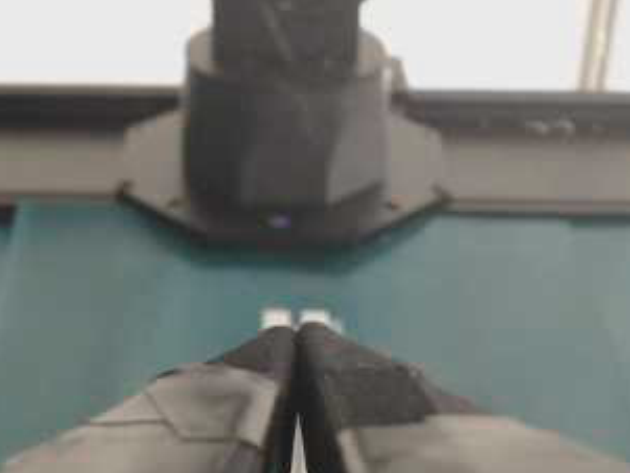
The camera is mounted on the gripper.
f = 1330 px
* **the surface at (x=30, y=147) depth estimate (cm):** 83.1
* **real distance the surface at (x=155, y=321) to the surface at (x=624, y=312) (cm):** 23.4
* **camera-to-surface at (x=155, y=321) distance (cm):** 62.9
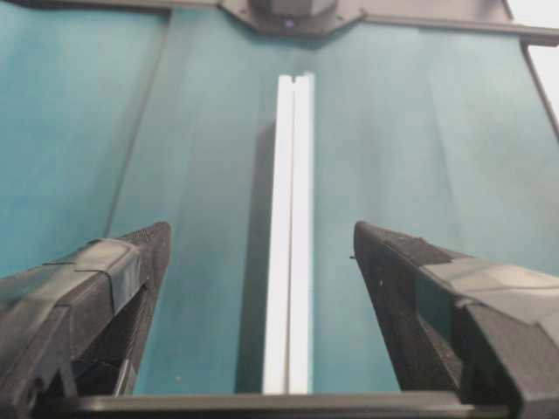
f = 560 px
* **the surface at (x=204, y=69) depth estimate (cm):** 52.4
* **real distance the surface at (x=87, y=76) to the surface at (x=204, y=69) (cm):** 10.9
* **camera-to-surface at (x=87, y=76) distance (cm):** 51.6
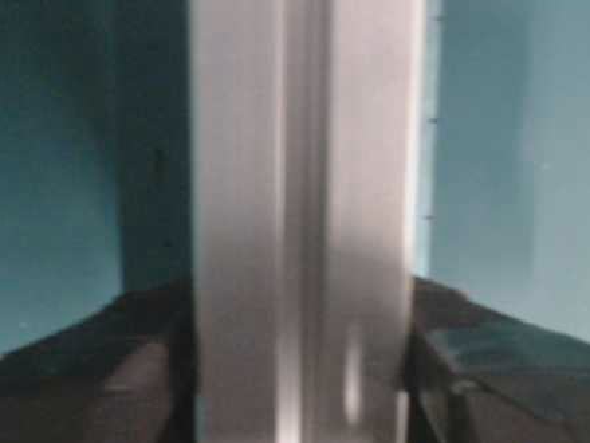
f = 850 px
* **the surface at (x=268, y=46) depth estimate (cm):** 11.0
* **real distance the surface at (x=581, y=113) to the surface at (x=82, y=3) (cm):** 9.7
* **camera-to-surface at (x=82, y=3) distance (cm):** 15.8
